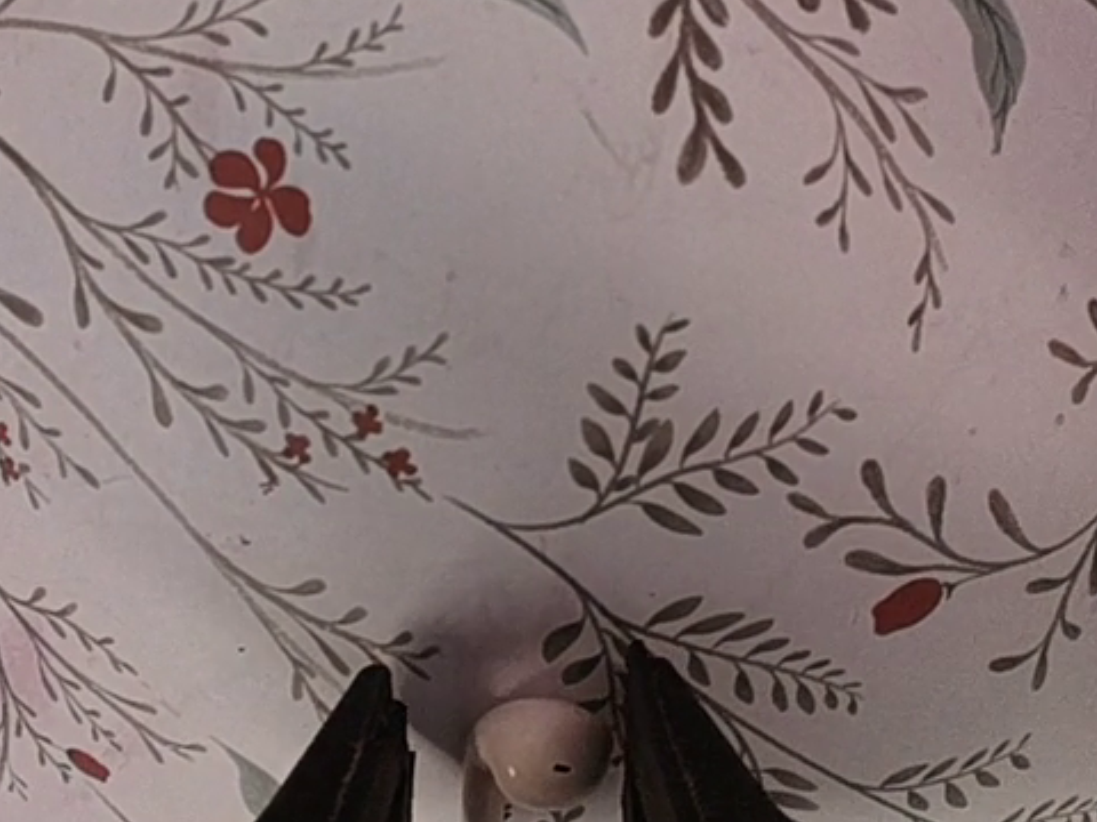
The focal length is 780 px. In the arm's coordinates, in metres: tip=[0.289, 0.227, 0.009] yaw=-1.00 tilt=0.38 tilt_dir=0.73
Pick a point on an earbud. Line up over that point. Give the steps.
Earbud: at (538, 752)
Spot straight below the gripper: (514, 695)
Gap right in the picture ≈ 0.004 m
Gap up in the picture ≈ -0.004 m
Picture right, in the arm's axes = (cos(yaw), sin(yaw)) = (cos(-1.00), sin(-1.00)) = (0.540, -0.841)
Picture up, in the arm's axes = (-sin(yaw), cos(yaw)) = (0.841, 0.540)
Move = gap right × picture right + gap up × picture up = 0.004 × (0.540, -0.841) + (-0.004) × (0.841, 0.540) = (-0.001, -0.006) m
Target = tip + move = (0.289, 0.227) + (-0.001, -0.006) = (0.288, 0.221) m
Distance to move = √((-0.001)² + (-0.006)²) = 0.006 m
Lined up before moving (within 0.02 m)? 0.006 < 0.02, so yes
